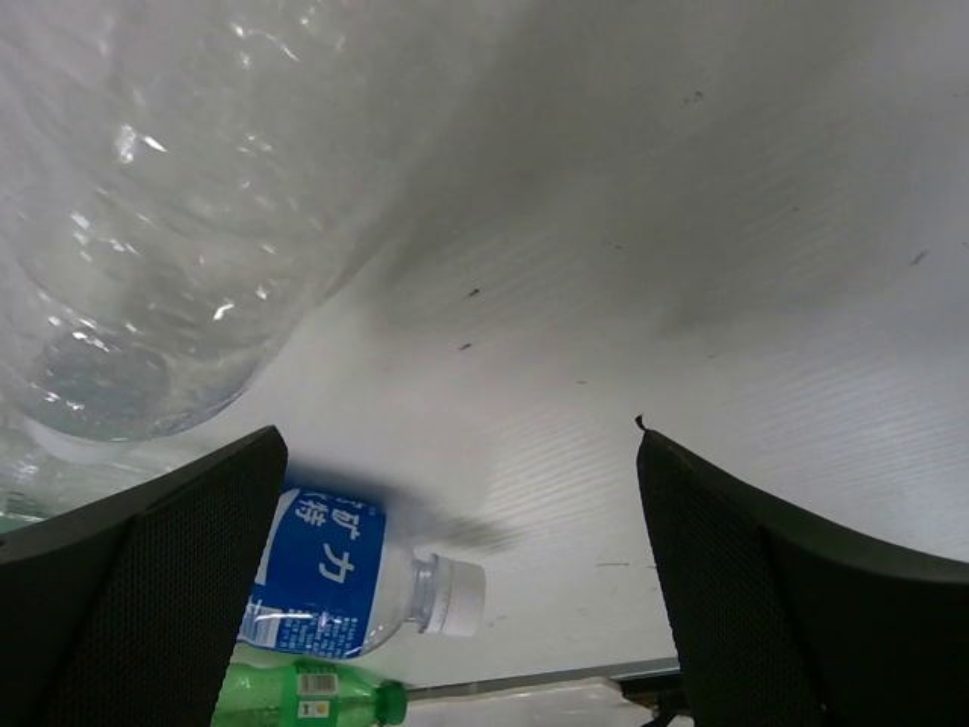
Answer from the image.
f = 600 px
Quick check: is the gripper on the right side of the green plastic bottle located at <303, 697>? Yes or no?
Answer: yes
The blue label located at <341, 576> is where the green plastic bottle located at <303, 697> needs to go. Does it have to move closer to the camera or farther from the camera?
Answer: closer
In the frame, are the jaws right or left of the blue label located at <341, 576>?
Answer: right
